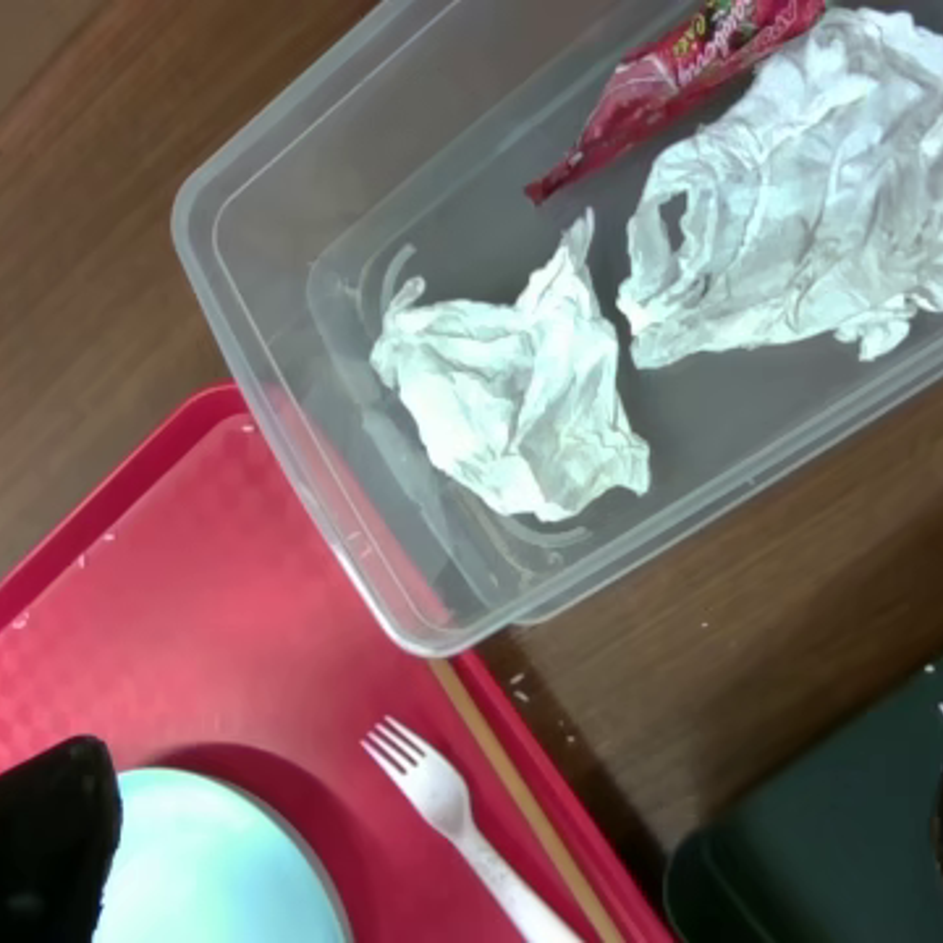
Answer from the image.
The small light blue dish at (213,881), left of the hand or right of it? Left
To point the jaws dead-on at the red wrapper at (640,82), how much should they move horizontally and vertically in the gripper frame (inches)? Right by 1.7 in / up by 2.8 in
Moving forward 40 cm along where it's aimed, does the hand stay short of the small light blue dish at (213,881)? No
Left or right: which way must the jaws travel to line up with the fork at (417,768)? Left
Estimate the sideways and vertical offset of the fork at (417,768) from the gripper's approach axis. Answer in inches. Left by 1.8 in / down by 7.7 in
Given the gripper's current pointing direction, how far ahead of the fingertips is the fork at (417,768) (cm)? Approximately 20.4 cm
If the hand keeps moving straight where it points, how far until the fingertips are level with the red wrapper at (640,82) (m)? Approximately 0.280 m
